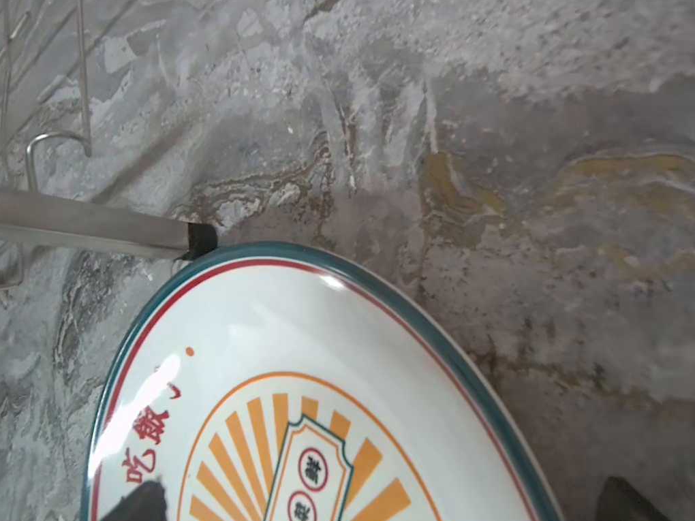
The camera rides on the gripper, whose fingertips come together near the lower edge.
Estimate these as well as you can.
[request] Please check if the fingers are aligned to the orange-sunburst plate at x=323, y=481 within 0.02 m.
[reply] No
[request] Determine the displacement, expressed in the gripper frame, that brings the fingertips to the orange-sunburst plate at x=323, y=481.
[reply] Left by 0.016 m, down by 0.042 m, forward by 0.037 m
